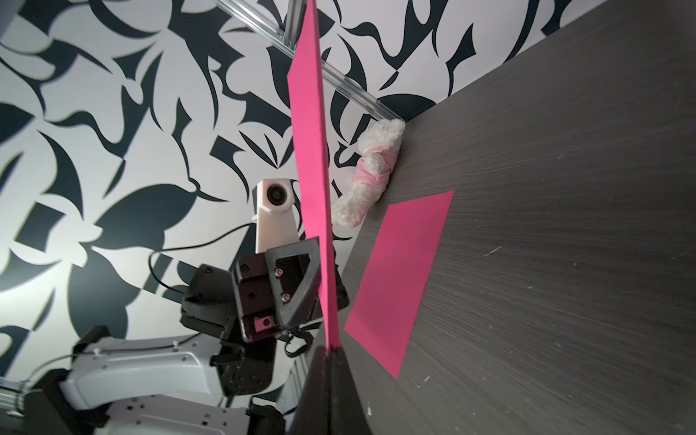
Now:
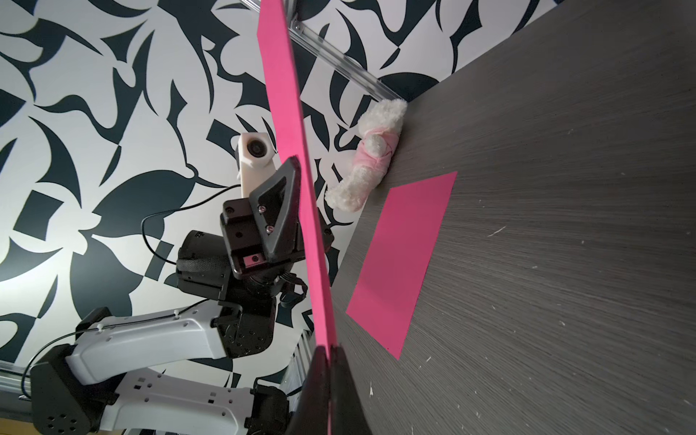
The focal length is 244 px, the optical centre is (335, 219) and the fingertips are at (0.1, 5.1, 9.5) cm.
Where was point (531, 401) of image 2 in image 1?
[528, 424]
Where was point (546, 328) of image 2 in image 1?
[541, 349]
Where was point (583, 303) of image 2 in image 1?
[577, 324]
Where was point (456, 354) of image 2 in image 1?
[454, 374]
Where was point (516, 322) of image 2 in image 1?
[512, 342]
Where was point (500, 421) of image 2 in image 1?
out of view
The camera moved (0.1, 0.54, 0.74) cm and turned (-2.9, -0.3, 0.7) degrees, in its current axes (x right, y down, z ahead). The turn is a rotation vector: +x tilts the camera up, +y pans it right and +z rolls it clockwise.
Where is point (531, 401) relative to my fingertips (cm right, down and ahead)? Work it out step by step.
Match in image 1: (528, 424)
Lens distortion: small
Corrected for the turn = (528, 424) rotated by (2.9, 0.3, -0.7) degrees = (525, 402)
Parallax in x = 525 - 531 = -6 px, too small to triangulate
Depth by eye ≈ 20.8 cm
Right of the camera ≈ 16.8 cm
Down from the camera ≈ 14.5 cm
Offset = (right, down, depth) - fingertips = (16.8, 14.5, 20.8) - (0.1, 5.1, 9.5) = (16.7, 9.4, 11.3) cm
Would the fingertips close on that exact spot? no
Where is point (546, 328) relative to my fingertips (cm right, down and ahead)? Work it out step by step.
Match in image 1: (541, 349)
Lens distortion: small
Corrected for the turn = (541, 349) rotated by (2.9, 0.3, -0.7) degrees = (540, 332)
Parallax in x = 540 - 546 = -6 px, too small to triangulate
Depth by eye ≈ 21.7 cm
Right of the camera ≈ 18.9 cm
Down from the camera ≈ 9.1 cm
Offset = (right, down, depth) - fingertips = (18.9, 9.1, 21.7) - (0.1, 5.1, 9.5) = (18.8, 4.0, 12.2) cm
Would the fingertips close on that exact spot? no
